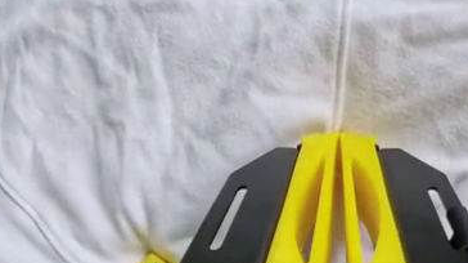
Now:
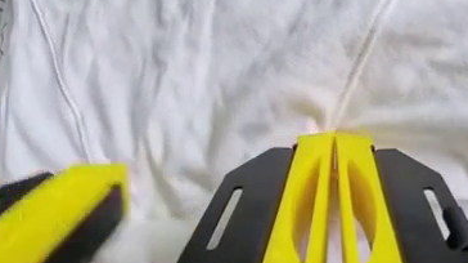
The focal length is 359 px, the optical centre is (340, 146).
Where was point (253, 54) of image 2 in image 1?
[218, 83]
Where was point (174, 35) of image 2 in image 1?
[122, 91]
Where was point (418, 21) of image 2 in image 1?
[376, 4]
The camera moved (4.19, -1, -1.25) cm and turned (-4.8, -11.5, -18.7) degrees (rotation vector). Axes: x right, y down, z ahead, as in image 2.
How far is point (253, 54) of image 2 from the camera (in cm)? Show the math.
Match in image 1: (218, 83)
Lens distortion: too large to triangulate
Estimated depth ≈ 21.6 cm
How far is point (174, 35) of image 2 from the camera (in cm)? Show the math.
Match in image 1: (122, 91)
Lens distortion: too large to triangulate
Estimated depth ≈ 23.3 cm
